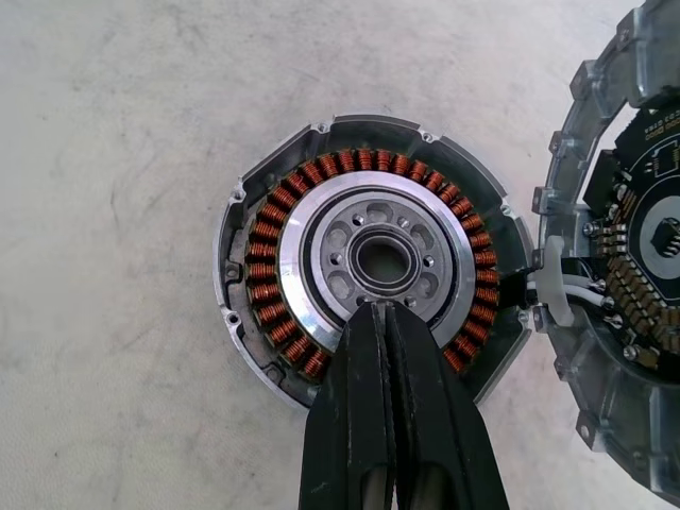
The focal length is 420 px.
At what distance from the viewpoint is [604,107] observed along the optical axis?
0.101m

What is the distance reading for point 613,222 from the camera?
0.102 meters

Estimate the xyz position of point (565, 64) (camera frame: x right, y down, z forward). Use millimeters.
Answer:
(110, -92, 199)

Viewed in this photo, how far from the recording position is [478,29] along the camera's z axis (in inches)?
7.60

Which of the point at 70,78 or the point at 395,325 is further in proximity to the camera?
the point at 70,78

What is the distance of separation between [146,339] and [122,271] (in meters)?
0.022

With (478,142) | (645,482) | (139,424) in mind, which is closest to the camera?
(645,482)

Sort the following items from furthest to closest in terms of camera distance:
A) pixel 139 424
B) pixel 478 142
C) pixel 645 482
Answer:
1. pixel 478 142
2. pixel 139 424
3. pixel 645 482

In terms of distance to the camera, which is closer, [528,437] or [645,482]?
[645,482]

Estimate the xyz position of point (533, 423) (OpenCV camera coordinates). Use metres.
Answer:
(0.068, 0.058, 0.143)

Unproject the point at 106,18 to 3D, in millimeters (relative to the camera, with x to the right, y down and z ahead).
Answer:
(-84, -87, 152)

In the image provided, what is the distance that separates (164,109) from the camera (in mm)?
146

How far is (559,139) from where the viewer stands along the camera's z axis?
114 mm

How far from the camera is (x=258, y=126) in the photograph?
15.3 cm

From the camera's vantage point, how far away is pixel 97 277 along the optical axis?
0.125 metres

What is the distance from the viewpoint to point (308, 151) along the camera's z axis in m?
0.132

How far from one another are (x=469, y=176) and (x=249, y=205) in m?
0.071

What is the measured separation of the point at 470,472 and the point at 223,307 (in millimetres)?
67

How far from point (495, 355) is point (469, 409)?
60 mm

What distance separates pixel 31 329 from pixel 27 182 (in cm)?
4.6

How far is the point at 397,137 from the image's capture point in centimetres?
13.5

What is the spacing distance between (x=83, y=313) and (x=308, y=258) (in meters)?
0.068

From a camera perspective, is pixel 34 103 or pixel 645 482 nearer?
pixel 645 482
